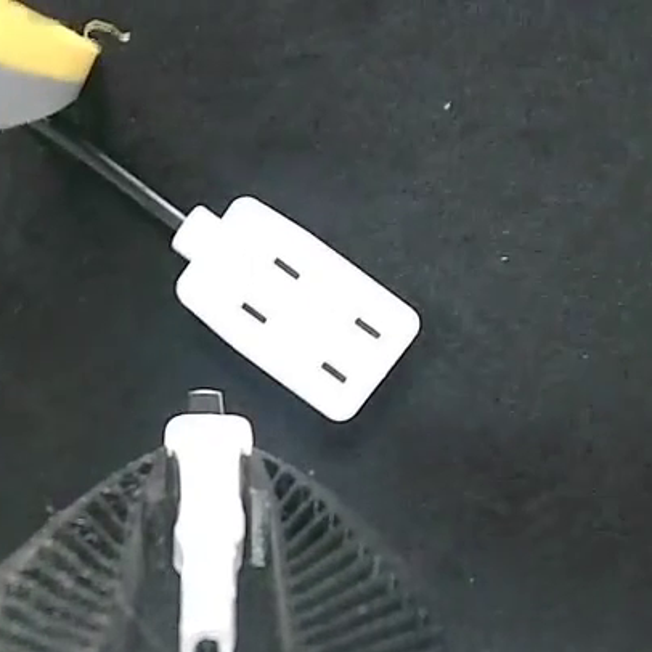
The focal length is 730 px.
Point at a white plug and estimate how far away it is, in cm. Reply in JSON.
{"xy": [296, 309], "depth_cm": 15.7}
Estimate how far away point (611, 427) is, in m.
0.178
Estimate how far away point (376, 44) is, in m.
0.166
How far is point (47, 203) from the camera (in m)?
0.173
